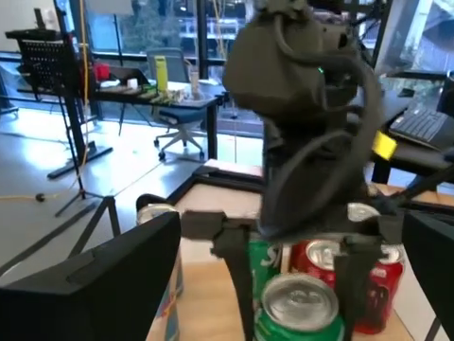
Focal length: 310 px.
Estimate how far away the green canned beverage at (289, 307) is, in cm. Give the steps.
Physical size ≈ 5.4 cm
Edges: (261, 307), (338, 307)
Apparent size = 338 − 261 = 77 px
Depth = focal length × physical size ÷ apparent size = 310 × 5.4 ÷ 77 = 21.7 cm
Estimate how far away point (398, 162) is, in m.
0.961
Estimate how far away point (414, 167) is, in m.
0.933
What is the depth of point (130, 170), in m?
2.935
